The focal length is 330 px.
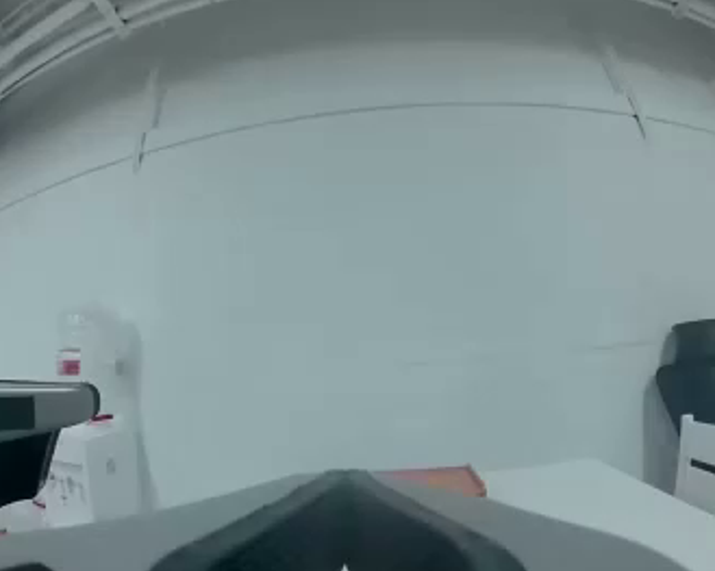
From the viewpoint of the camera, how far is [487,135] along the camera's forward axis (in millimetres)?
1303

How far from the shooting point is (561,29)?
1.43 meters

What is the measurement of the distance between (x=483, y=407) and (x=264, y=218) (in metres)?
1.12

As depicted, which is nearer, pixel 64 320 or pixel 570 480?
pixel 570 480

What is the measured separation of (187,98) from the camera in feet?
5.10

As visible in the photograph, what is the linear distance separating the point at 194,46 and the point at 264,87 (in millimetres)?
732

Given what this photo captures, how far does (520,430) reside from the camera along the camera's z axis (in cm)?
103.1

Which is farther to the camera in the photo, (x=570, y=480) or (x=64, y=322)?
(x=64, y=322)

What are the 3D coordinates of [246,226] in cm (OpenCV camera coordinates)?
(-46.1, -24.7, 132.4)

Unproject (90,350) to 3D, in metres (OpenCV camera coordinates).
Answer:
(-1.073, 0.251, 1.091)

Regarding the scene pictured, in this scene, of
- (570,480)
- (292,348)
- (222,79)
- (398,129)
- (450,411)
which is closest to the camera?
(570,480)

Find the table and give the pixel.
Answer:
(644, 511)

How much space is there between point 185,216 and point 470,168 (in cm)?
124.9

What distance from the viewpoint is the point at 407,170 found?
1.30m

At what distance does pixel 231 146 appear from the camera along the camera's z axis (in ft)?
4.70

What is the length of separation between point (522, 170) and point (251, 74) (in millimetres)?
1418

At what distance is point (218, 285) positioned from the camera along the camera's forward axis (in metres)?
1.28

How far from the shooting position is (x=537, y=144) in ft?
4.17
